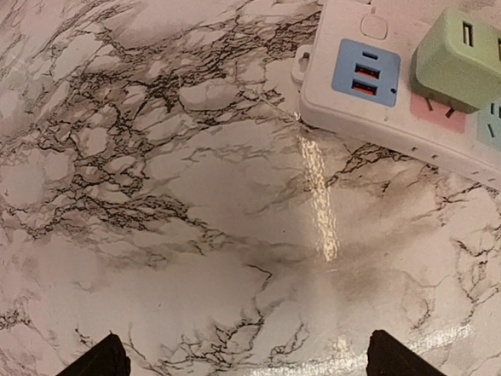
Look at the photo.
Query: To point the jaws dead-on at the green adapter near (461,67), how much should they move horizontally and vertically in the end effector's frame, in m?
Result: right 0.080, then up 0.101
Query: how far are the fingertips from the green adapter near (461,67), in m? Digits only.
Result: 0.132
